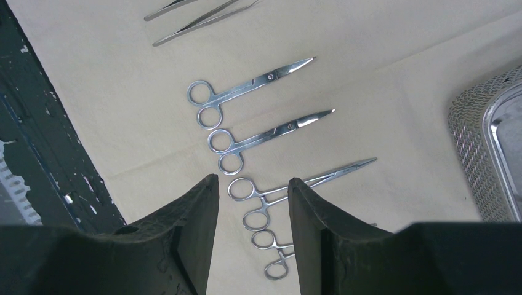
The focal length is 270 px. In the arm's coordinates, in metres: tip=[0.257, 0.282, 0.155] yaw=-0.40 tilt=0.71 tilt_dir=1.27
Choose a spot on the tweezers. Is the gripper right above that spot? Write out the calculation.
Tweezers: at (202, 21)
Going straight down, the gripper lands at: (265, 145)
Gap right in the picture ≈ -0.063 m
Gap up in the picture ≈ 0.125 m
Picture right, in the arm's axes = (cos(yaw), sin(yaw)) = (cos(-0.40), sin(-0.40)) = (0.921, -0.389)
Picture up, in the arm's axes = (-sin(yaw), cos(yaw)) = (0.389, 0.921)
Move = gap right × picture right + gap up × picture up = -0.063 × (0.921, -0.389) + 0.125 × (0.389, 0.921) = (-0.009, 0.140) m
Goal = tip + move = (0.257, 0.282) + (-0.009, 0.140) = (0.248, 0.422) m
Distance to move = √((-0.009)² + 0.140²) = 0.140 m
Lined up (within 0.02 m)? 0.140 ≥ 0.02, so no
